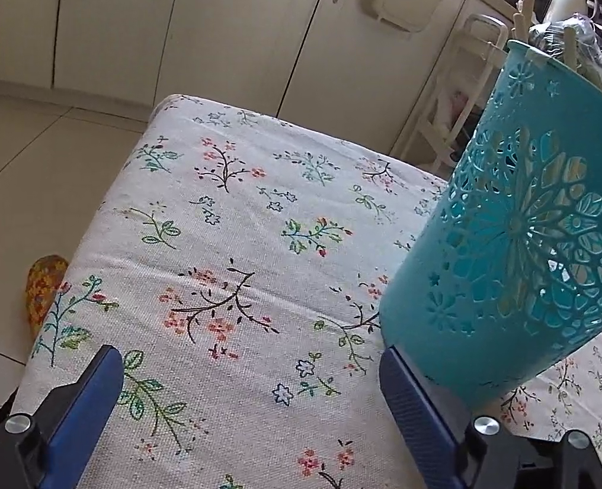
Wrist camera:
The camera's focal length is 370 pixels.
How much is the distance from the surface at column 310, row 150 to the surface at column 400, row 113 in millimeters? 829 millimeters
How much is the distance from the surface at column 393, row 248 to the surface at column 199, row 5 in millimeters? 896 millimeters
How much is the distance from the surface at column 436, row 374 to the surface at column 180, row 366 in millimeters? 122 millimeters
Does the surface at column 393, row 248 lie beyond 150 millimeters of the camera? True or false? true
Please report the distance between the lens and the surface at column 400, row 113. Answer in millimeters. 1021 millimeters
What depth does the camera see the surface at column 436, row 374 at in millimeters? 166 millimeters
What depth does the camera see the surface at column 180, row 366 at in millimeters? 134 millimeters
